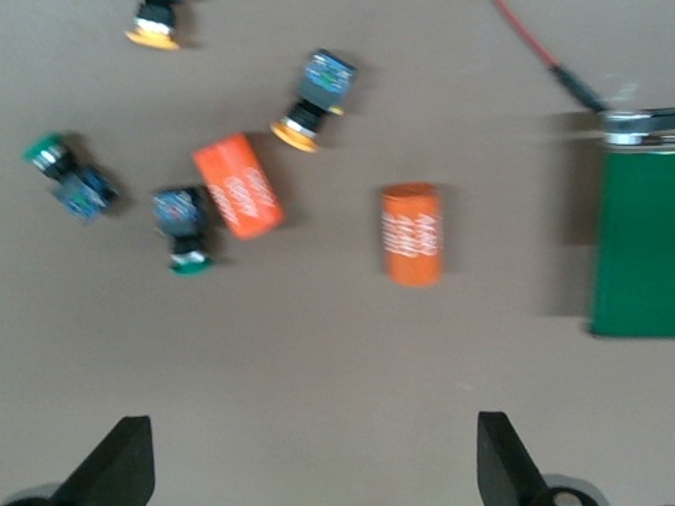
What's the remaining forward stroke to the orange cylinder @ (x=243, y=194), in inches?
About 11.7 inches.
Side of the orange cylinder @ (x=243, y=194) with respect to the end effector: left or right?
Going by the photo, left.
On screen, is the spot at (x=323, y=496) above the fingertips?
No.
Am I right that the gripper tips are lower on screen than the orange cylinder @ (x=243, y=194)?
Yes.
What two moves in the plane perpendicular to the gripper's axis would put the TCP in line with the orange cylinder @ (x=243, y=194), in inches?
Move the gripper 3.2 inches to the left and 2.2 inches up.
